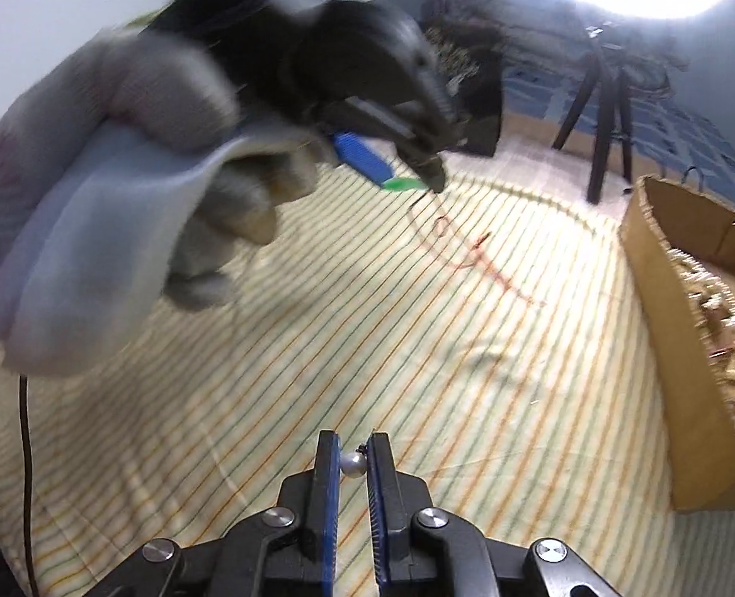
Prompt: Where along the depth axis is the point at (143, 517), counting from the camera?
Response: 153 millimeters

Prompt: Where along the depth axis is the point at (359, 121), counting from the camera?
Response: 159 millimeters

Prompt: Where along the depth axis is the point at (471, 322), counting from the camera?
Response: 233 millimeters

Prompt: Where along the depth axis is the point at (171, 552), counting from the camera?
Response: 56 millimeters

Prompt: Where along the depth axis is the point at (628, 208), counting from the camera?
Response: 274 millimeters

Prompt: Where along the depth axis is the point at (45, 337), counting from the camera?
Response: 74 millimeters

